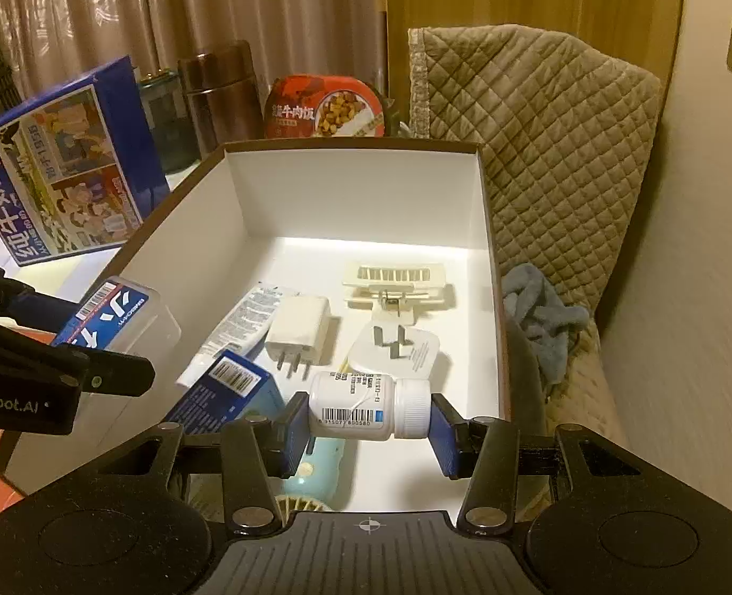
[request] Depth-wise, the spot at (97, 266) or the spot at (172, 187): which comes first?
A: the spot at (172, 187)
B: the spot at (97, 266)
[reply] B
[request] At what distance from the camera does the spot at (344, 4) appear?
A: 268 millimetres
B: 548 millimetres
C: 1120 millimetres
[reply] C
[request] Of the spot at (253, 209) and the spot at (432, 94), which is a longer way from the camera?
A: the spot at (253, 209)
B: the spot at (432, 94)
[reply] B
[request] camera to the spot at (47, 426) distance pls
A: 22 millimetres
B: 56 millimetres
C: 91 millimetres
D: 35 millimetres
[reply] C
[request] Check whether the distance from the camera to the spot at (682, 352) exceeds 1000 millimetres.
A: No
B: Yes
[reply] A
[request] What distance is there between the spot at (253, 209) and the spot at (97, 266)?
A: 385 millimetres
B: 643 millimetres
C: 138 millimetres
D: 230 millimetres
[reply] D
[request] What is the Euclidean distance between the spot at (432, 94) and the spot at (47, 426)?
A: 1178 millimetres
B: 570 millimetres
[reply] B
